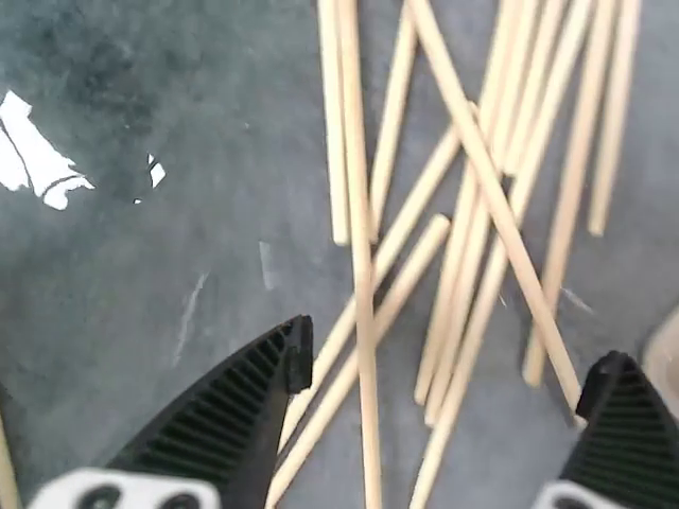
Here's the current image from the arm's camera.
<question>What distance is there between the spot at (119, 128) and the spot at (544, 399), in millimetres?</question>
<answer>170 mm.</answer>
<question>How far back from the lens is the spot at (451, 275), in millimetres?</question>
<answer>161 mm.</answer>
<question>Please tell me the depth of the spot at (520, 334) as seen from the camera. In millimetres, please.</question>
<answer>168 mm.</answer>
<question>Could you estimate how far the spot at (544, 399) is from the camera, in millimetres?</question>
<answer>173 mm.</answer>
